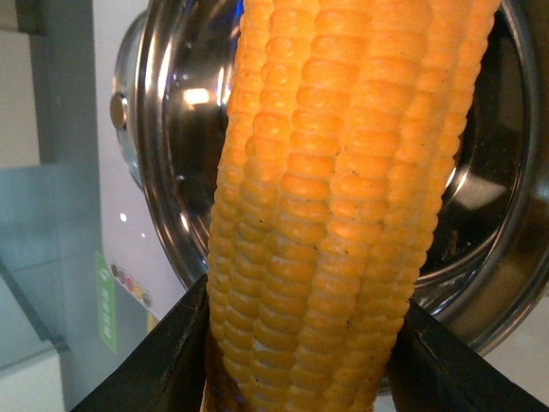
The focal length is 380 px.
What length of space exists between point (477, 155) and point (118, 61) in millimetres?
469

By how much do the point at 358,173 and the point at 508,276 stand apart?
81 mm

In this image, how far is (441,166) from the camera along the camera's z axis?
0.07m

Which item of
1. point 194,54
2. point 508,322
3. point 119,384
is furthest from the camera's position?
point 194,54

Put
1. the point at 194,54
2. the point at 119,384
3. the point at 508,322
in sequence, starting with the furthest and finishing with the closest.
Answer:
the point at 194,54
the point at 508,322
the point at 119,384

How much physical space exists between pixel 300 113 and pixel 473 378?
0.06 m

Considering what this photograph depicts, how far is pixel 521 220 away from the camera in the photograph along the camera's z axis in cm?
11.5

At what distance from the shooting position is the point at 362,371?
0.08 metres

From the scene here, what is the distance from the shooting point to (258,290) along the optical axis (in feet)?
0.24

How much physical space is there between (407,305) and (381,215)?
2.3cm

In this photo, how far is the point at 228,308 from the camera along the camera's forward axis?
0.256 ft

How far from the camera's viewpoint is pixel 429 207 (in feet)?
0.23

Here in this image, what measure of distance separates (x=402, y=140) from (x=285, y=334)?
0.137ft

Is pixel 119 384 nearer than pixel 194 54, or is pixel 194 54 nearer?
pixel 119 384

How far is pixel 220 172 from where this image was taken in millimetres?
78

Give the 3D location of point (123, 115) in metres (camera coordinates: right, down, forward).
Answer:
(-0.169, -0.102, 0.417)

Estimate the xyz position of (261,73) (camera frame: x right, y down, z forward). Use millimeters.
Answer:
(-2, -25, 70)

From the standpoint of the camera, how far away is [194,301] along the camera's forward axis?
8.0 centimetres

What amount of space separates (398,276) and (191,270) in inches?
7.66

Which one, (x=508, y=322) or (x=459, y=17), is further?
(x=508, y=322)

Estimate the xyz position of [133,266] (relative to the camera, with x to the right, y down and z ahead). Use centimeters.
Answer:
(-23.4, 10.0, 61.7)

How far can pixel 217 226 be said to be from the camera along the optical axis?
0.08 metres

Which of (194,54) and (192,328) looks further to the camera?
(194,54)
